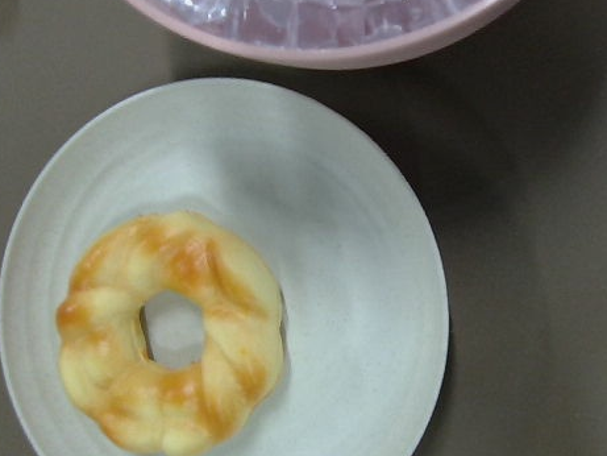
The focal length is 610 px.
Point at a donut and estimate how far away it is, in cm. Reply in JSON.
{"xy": [153, 409], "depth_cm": 26.4}
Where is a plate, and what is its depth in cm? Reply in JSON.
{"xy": [250, 153], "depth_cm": 28.1}
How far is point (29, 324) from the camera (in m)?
0.289
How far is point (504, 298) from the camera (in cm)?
26.4
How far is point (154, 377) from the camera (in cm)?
27.2
